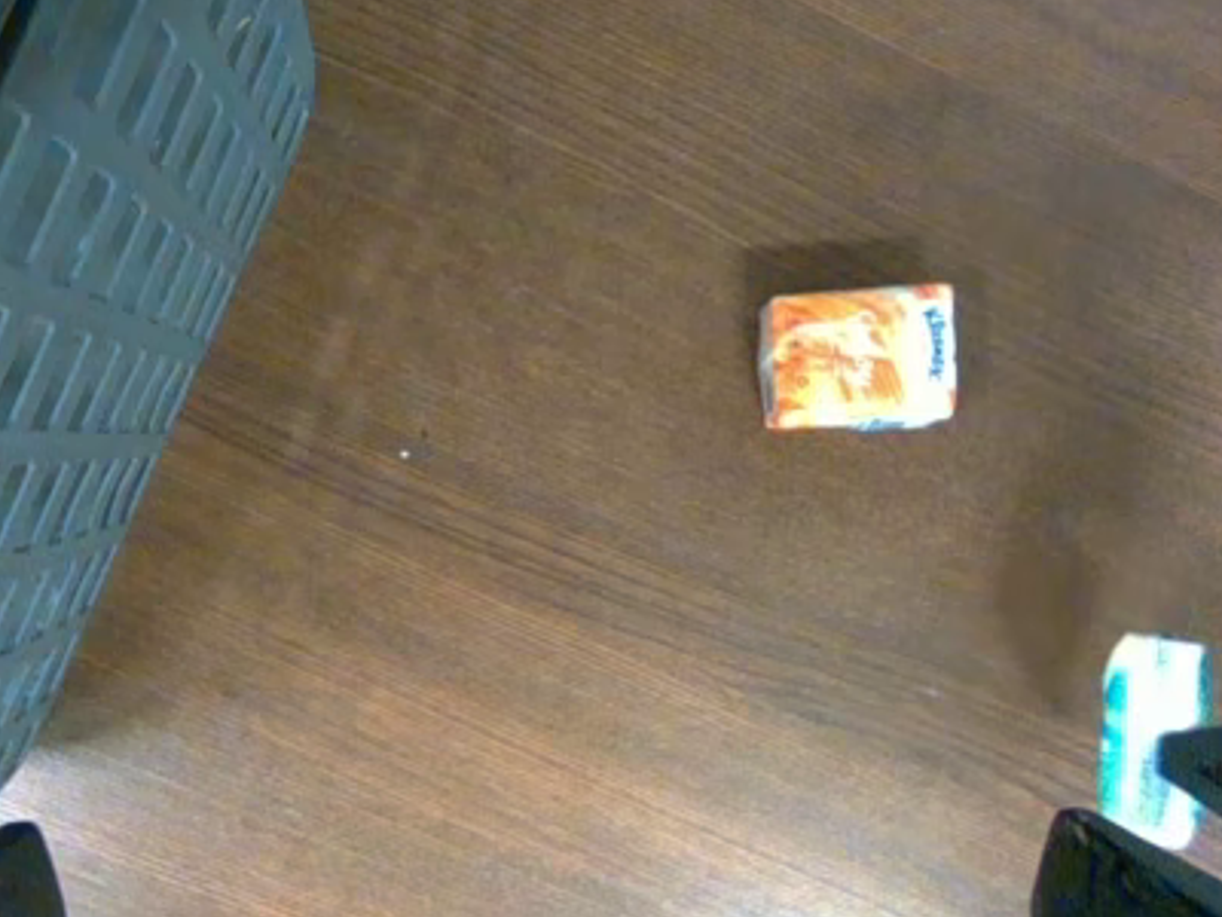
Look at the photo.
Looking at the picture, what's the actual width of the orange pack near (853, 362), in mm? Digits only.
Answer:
78
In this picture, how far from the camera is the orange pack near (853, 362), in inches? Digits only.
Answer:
15.6
